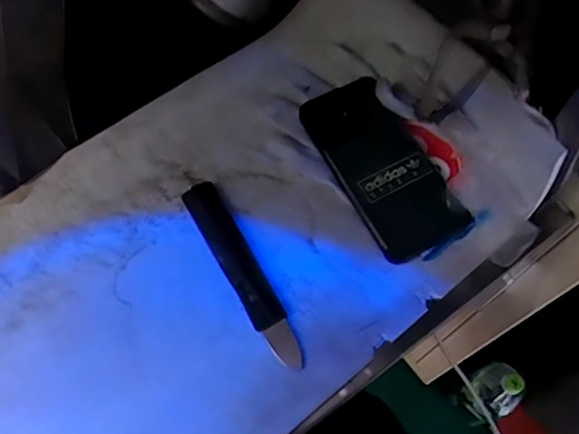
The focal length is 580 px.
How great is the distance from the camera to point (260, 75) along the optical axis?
1.765 ft

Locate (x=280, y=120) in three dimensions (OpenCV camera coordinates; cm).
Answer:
(-0.9, -8.7, 51.9)

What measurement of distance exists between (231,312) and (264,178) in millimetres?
121

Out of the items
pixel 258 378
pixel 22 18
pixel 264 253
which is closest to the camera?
pixel 22 18

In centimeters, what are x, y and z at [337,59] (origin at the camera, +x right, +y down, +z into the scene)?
(4.5, -14.8, 54.2)

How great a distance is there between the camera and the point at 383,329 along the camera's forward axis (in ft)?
1.481

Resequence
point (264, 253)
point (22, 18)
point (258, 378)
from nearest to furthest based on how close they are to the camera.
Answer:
point (22, 18)
point (258, 378)
point (264, 253)

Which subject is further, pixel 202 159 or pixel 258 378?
pixel 202 159

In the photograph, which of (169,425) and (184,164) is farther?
(184,164)

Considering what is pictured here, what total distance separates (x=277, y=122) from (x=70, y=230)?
19.9 centimetres

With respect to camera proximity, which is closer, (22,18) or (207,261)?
(22,18)

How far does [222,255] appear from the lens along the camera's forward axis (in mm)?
461

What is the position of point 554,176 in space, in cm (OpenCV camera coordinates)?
(20.3, -3.1, 44.2)

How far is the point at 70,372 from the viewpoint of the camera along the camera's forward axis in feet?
1.387

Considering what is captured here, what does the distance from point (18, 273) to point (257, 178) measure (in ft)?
0.673

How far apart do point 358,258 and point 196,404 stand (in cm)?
16.8

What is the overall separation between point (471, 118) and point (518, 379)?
62.2cm

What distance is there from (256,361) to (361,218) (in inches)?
5.69

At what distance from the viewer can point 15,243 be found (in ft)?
1.513

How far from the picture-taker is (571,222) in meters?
0.521

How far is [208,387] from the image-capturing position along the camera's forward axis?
0.426 metres

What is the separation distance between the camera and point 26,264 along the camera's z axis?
45.4 cm

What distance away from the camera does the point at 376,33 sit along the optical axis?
20.82 inches
